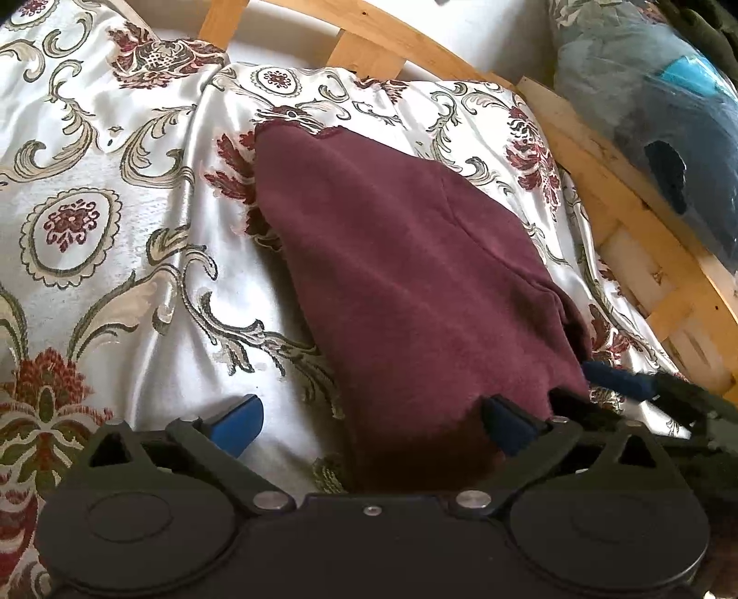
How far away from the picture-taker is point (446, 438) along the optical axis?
0.456ft

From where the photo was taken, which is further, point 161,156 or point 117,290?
point 161,156

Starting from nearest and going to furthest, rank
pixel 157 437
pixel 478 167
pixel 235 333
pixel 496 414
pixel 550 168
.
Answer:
pixel 157 437 < pixel 496 414 < pixel 235 333 < pixel 478 167 < pixel 550 168

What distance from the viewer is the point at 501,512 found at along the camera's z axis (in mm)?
56

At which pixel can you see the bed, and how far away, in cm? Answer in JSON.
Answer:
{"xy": [116, 258], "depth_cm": 14.2}

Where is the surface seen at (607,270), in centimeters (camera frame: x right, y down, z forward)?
(35.6, -7.6, 43.7)

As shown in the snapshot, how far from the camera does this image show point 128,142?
187mm

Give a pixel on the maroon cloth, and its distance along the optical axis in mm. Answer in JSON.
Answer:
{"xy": [406, 276], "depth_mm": 181}

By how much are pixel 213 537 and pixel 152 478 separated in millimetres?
25

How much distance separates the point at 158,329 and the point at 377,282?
10.7 cm

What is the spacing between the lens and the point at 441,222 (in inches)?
9.34

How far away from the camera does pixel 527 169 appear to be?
39.4 cm

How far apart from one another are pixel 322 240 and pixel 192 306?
7.5 centimetres

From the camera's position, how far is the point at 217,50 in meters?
0.28

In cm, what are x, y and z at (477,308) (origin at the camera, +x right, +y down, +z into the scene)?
(6.0, -0.7, 19.2)

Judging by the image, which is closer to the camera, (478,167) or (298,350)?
(298,350)

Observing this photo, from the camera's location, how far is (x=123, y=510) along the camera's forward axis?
0.05m

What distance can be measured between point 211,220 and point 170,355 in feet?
0.30

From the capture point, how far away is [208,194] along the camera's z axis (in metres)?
0.19
